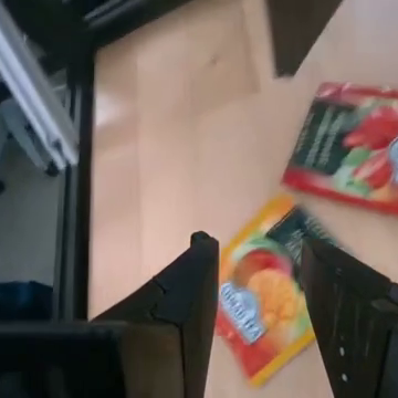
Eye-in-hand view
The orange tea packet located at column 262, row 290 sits 18 cm from the camera.
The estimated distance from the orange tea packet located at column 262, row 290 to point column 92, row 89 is 23 cm.
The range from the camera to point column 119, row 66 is 31 cm.
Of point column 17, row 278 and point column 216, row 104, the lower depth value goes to point column 216, row 104.
